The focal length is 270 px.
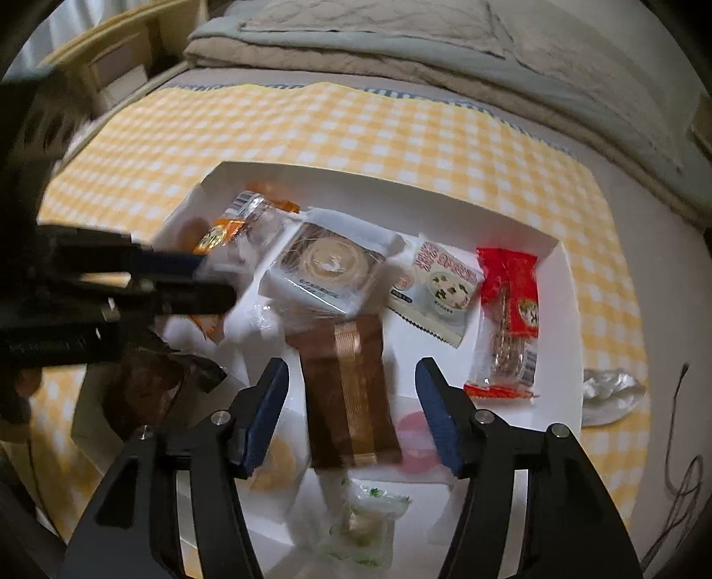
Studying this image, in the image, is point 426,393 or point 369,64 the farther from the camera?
point 369,64

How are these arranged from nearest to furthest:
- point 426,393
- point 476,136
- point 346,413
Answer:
1. point 426,393
2. point 346,413
3. point 476,136

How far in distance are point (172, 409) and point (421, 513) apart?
165 millimetres

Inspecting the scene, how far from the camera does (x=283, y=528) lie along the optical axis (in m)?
0.12

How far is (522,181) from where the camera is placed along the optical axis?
10.86 inches

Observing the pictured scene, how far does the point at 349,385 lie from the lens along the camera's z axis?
0.460 feet

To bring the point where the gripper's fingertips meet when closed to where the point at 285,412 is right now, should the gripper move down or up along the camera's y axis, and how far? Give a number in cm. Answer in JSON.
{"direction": "down", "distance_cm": 3.8}

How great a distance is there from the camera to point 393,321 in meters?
0.19

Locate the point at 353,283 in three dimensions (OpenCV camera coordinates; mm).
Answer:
(2, -7, 177)

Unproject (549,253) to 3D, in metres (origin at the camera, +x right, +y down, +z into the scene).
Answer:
(0.168, -0.035, 0.188)

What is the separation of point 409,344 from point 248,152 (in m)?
0.28

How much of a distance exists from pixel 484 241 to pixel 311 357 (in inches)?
6.54

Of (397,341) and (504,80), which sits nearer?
(397,341)

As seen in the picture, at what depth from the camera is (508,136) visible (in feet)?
1.05

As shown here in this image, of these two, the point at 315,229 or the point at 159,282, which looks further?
the point at 315,229

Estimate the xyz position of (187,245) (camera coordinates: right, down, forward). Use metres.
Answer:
(-0.137, -0.041, 0.201)

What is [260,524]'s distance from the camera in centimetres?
12.4

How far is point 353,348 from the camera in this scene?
14.5 cm

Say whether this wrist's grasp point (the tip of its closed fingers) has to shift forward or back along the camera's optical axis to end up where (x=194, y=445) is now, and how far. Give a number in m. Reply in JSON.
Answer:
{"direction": "back", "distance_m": 0.060}

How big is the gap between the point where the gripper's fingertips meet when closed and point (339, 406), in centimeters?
2.5

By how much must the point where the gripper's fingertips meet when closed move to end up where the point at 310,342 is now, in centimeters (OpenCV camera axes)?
(-2.3, -1.0, 2.1)

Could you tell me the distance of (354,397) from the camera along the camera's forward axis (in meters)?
0.14

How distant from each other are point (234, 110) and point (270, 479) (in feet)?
1.62

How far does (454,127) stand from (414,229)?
0.23 metres

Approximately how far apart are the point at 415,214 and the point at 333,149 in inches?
5.74

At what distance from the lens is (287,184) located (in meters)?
0.22

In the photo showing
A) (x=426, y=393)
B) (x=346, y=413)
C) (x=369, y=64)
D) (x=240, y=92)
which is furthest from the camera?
(x=369, y=64)
